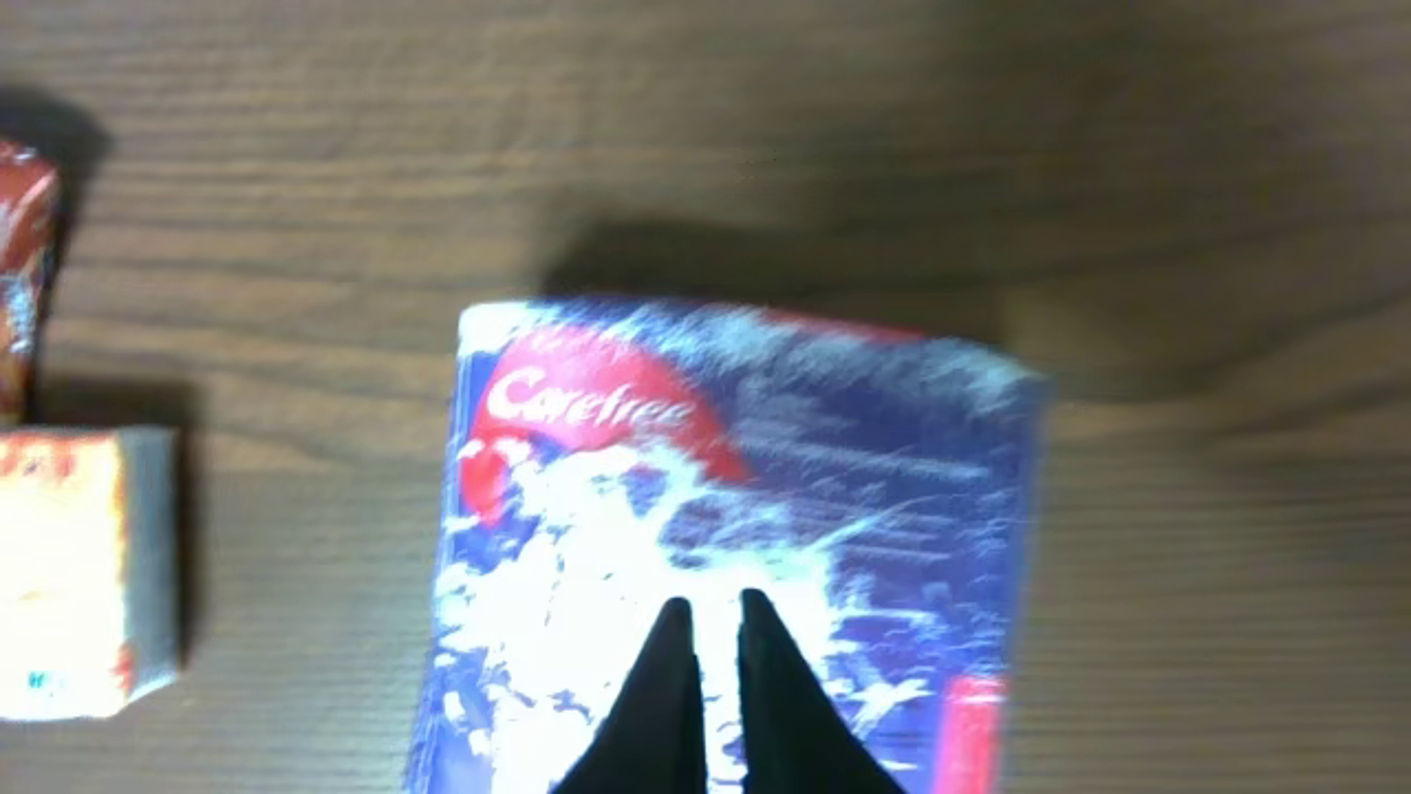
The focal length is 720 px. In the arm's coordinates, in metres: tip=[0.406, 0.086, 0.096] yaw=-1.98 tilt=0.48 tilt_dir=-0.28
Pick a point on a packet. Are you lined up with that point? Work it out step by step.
Packet: at (708, 451)
Where the gripper would land: (712, 589)
Error right in the image: about 0.000 m
Error up in the image: about 0.026 m
Image right, in the arm's axes = (cos(yaw), sin(yaw)) = (cos(-1.98), sin(-1.98)) = (-0.398, -0.917)
Image up, in the arm's axes = (-sin(yaw), cos(yaw)) = (0.917, -0.398)
Move = error right * image right + error up * image up = 0.000 * (-0.398, -0.917) + 0.026 * (0.917, -0.398) = (0.024, -0.010) m
New position = tip + move = (0.406, 0.086) + (0.024, -0.010) = (0.430, 0.076) m
Length of the move = sqrt(0.024^2 + (-0.010)^2) = 0.026 m
Lined up (within 0.02 m)? 0.026 >= 0.02, so no
